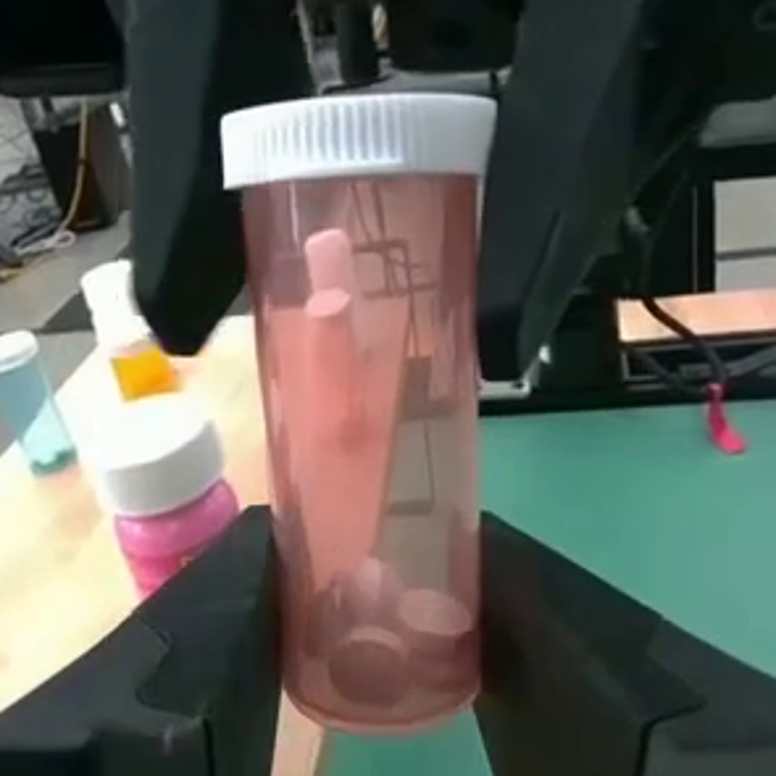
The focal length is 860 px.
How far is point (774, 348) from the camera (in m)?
0.553
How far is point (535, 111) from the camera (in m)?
0.085
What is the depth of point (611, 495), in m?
0.513
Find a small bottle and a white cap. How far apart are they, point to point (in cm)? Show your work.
Small bottle: pixel (148, 453), depth ≈ 23.1 cm
White cap: pixel (377, 135), depth ≈ 7.9 cm
Offset in the image plane ≈ 6.1 cm
Depth offset = 23.1 - 7.9 = 15.2 cm
Straight-line distance = √(offset in the image plane² + depth offset²) = √(6.1² + 15.2²) = 16.4 cm
